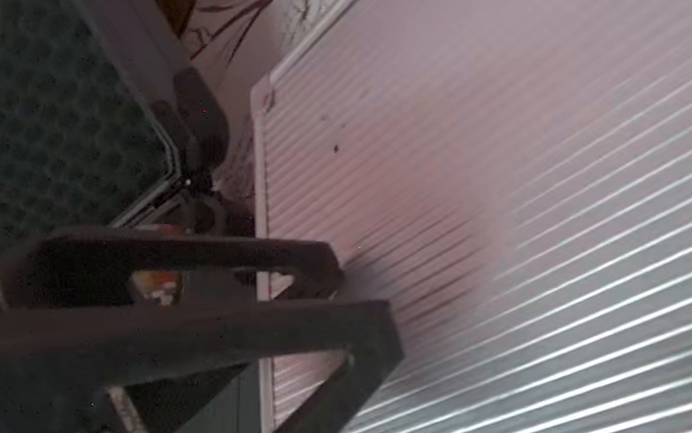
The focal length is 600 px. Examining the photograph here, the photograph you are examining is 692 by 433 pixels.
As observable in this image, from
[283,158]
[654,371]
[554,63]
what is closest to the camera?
[654,371]

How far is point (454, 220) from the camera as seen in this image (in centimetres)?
17.5

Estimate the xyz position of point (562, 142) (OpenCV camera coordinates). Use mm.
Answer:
(56, -19, 150)

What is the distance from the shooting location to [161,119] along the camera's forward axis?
1.222 feet

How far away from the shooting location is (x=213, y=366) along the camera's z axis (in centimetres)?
12.9

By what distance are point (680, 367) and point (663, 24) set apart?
0.252ft

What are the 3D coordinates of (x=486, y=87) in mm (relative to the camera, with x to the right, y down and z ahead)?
(42, -36, 177)

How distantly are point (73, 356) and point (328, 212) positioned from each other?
0.121 m

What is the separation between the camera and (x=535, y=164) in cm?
15.5

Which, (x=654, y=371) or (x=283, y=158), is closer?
(x=654, y=371)

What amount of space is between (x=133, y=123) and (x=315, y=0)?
0.440ft

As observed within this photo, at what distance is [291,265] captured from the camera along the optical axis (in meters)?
0.210

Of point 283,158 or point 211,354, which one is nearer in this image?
point 211,354

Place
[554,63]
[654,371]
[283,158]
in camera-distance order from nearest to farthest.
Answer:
[654,371] < [554,63] < [283,158]

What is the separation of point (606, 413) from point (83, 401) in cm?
10.1

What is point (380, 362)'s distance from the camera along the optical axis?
0.468ft

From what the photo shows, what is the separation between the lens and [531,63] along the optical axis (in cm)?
16.5

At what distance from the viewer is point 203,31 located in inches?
22.18

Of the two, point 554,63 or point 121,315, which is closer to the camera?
point 121,315

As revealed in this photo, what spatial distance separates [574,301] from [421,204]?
0.065 metres

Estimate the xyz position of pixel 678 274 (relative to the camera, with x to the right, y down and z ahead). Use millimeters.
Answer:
(71, 11, 115)

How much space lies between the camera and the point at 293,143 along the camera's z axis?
0.258 m
